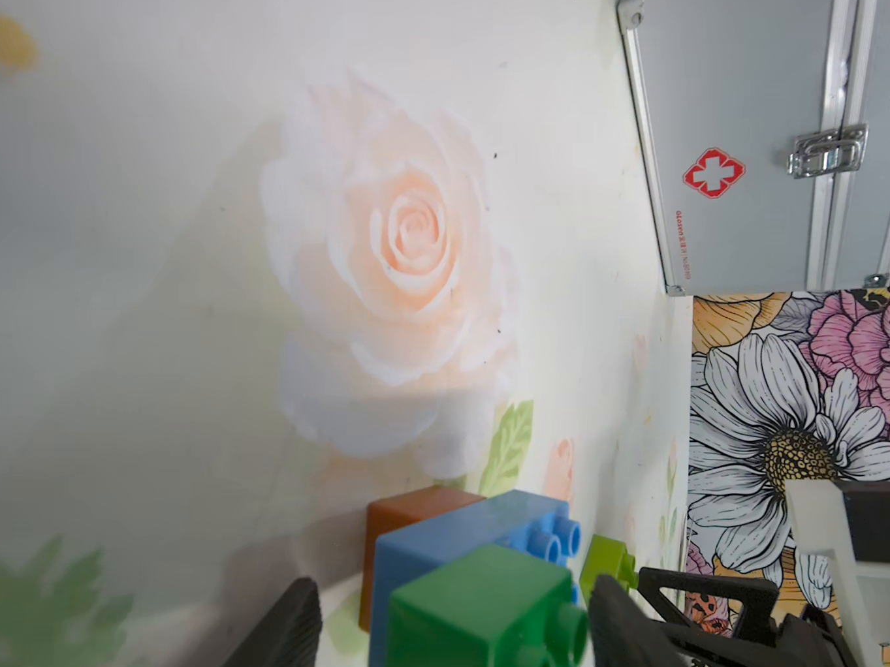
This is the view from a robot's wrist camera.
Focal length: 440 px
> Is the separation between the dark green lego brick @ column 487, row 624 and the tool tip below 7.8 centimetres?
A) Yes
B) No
A
